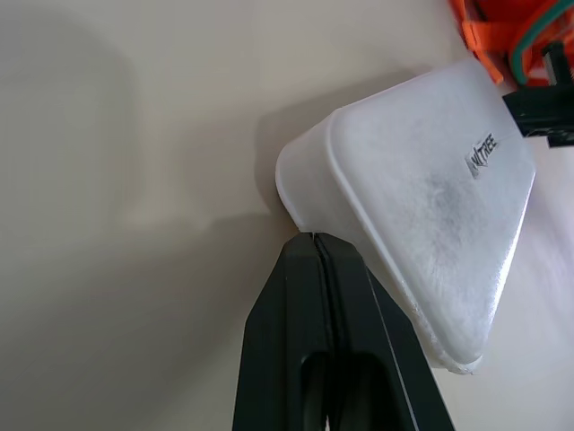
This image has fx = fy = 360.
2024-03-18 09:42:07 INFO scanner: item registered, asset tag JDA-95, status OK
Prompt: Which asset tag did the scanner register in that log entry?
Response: JDA-95

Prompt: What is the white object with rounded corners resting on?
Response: A pale, smooth surface

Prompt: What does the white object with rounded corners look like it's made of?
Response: Plastic

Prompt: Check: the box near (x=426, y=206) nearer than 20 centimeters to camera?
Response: yep

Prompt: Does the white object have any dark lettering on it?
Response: Yes, there is dark lettering on its top.

